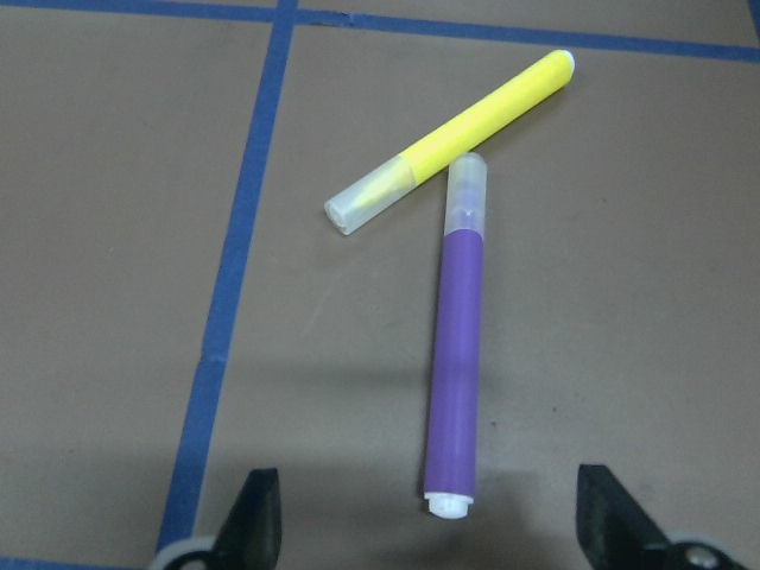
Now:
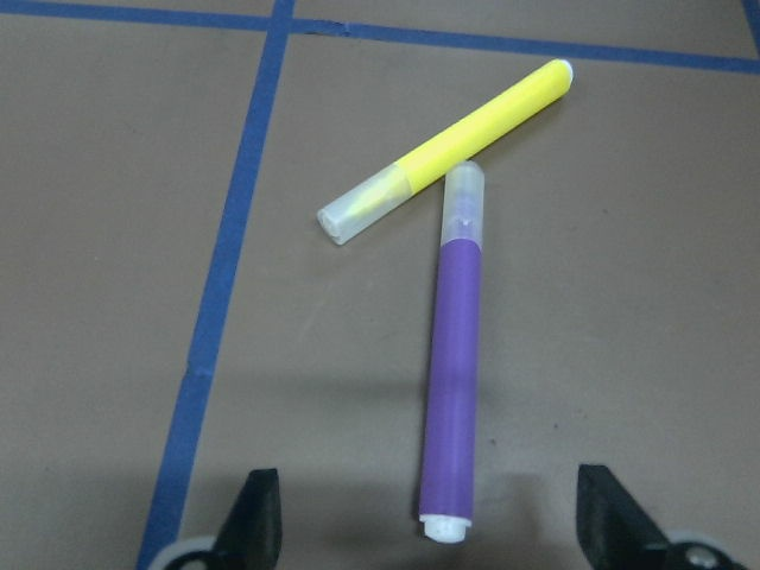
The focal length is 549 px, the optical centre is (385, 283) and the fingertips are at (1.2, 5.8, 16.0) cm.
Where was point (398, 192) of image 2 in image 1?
[402, 183]
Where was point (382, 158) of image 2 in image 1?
[388, 149]
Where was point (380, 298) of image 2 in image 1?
[386, 287]
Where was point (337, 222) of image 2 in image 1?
[344, 213]
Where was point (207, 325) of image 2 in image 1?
[219, 314]
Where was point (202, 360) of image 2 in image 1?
[216, 347]
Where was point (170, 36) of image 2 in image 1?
[178, 28]
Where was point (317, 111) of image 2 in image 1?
[323, 102]
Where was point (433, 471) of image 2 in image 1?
[437, 452]
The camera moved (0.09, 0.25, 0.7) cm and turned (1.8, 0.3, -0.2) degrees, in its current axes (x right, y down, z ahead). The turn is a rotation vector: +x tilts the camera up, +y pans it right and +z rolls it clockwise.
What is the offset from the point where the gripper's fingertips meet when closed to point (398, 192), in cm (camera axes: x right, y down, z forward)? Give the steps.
Same point in image 1: (402, 183)
Lens distortion: small
Without the rotation = (402, 183) rotated by (-1.8, -0.3, 0.2) degrees = (399, 201)
Shift in y = 201 − 192 = 9 px, too small to triangulate
Depth ≈ 20.9 cm
Right of the camera = (x − centre x) × depth / focal length = (398 − 385) × 20.9 / 549 = 0.5 cm
Down from the camera = (y − centre y) × depth / focal length = (192 − 283) × 20.9 / 549 = -3.5 cm
Offset = (right, down, depth) − fingertips = (0.5, -3.5, 20.9) − (1.2, 5.8, 16.0) = (-0.7, -9.3, 4.9) cm
Between the fingers? no
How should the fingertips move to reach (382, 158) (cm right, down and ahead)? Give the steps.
Same point in image 1: (388, 149)
Lens distortion: small
Without the rotation = (388, 149) rotated by (-1.8, -0.3, 0.2) degrees = (386, 167)
Shift in y = 167 − 158 = 9 px, too small to triangulate
Depth ≈ 22.7 cm
Right of the camera = (x − centre x) × depth / focal length = (382 − 385) × 22.7 / 549 = -0.1 cm
Down from the camera = (y − centre y) × depth / focal length = (158 − 283) × 22.7 / 549 = -5.2 cm
Offset = (right, down, depth) − fingertips = (-0.1, -5.2, 22.7) − (1.2, 5.8, 16.0) = (-1.3, -11.0, 6.7) cm
Between the fingers? no
